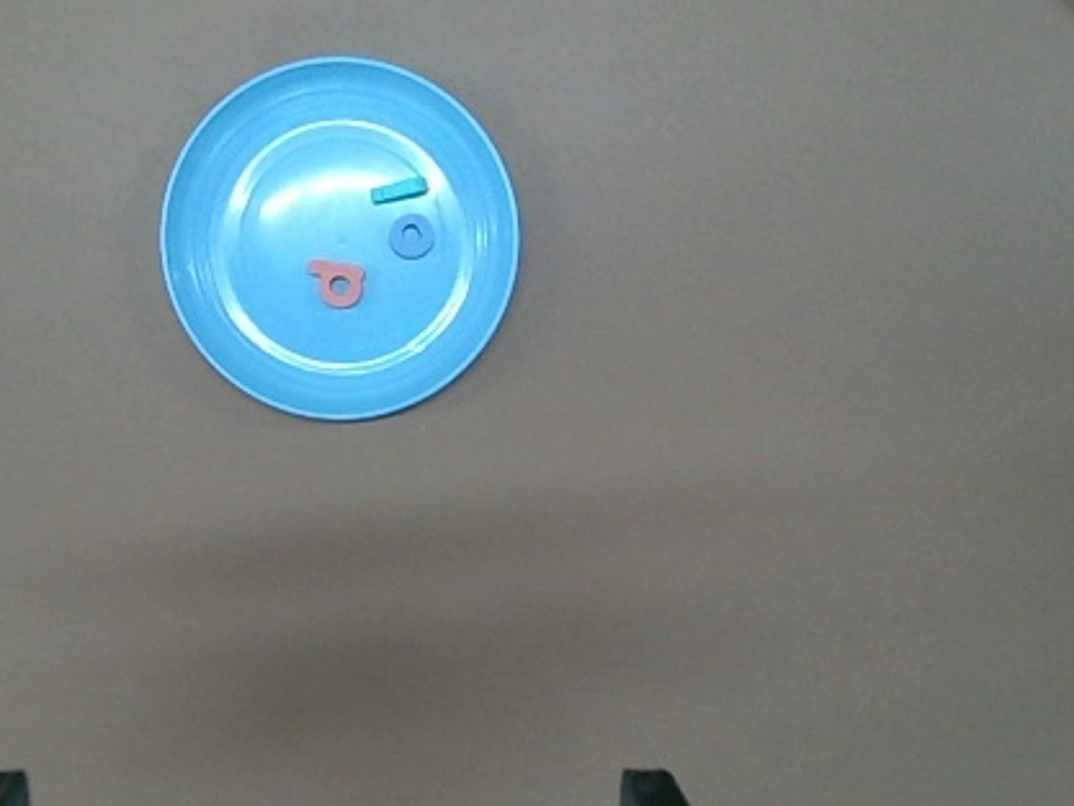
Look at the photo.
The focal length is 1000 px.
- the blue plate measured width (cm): 20
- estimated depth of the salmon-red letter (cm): 57
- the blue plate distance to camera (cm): 57
